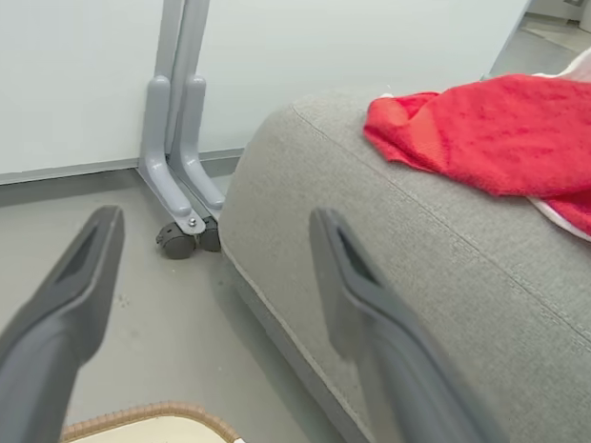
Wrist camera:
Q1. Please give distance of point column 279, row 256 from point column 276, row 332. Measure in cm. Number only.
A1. 10.5

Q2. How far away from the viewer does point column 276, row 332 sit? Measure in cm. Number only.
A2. 58.5

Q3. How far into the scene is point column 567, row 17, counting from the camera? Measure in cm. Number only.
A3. 459.3

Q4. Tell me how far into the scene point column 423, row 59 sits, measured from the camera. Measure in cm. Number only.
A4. 115.3

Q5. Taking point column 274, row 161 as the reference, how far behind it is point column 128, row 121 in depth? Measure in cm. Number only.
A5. 20.2

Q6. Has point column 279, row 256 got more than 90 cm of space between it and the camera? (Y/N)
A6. N

